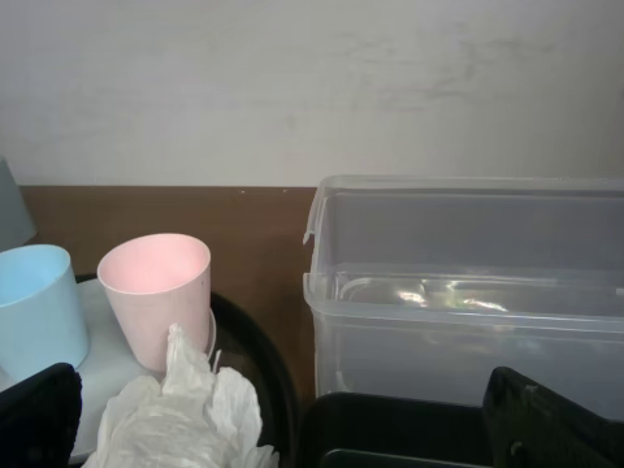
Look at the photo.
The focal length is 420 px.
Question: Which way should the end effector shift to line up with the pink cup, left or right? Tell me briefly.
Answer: Going by the photo, left.

